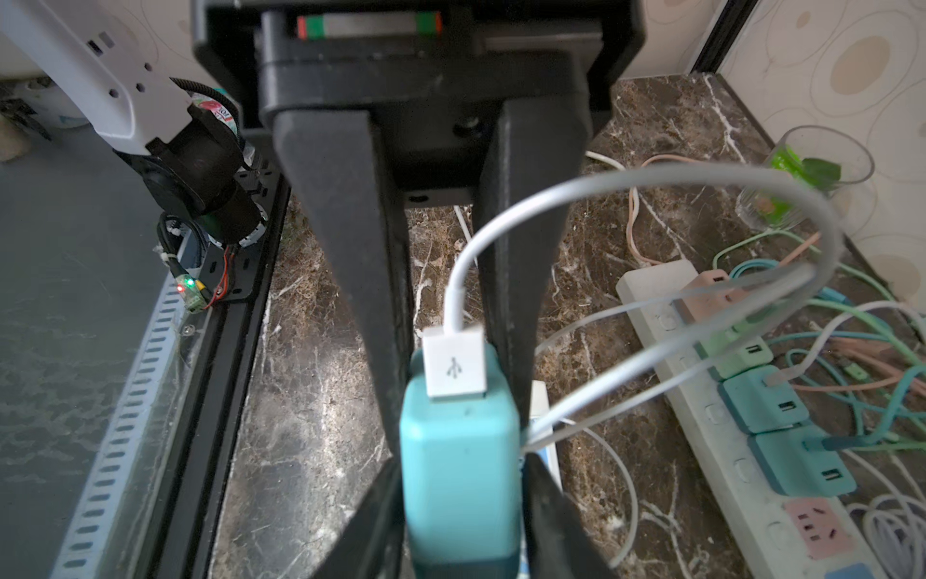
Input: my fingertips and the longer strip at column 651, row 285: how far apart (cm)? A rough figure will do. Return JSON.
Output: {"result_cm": 32}
